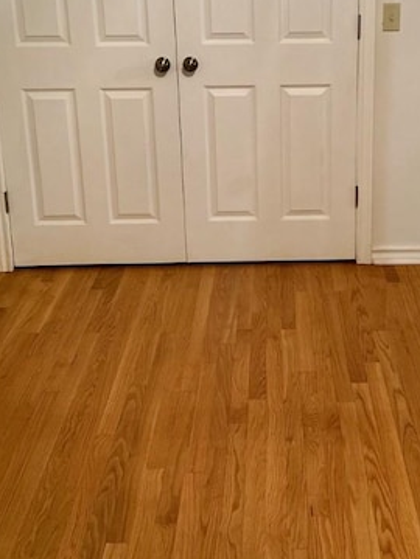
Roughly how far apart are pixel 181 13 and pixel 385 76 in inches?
34.3

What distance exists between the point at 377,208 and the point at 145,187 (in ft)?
3.28

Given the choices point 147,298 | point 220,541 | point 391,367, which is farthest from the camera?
point 147,298

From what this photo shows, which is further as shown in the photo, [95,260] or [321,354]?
[95,260]

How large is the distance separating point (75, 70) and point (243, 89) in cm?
69

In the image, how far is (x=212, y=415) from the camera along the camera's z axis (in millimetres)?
2636

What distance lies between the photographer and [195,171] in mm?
3519

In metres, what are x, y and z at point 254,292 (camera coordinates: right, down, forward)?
(0.18, 0.05, 3.41)

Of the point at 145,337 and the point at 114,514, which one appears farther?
the point at 145,337

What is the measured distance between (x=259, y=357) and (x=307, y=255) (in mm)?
834

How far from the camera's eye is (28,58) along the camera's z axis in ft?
11.1

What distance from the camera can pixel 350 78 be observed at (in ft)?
10.9

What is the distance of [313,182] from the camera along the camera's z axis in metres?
3.51

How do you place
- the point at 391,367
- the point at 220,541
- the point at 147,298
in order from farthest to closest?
the point at 147,298, the point at 391,367, the point at 220,541

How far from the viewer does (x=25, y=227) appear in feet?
12.0

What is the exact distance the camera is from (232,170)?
3518 mm

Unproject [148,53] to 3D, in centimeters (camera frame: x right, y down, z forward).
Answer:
(-25, -93, 333)

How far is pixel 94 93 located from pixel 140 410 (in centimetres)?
141

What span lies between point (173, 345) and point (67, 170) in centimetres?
99

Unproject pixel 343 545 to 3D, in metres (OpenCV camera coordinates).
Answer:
(0.33, 0.64, 2.09)

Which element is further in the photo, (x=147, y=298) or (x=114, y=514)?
(x=147, y=298)

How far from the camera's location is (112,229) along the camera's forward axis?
3.65 meters

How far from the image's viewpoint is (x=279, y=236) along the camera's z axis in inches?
142
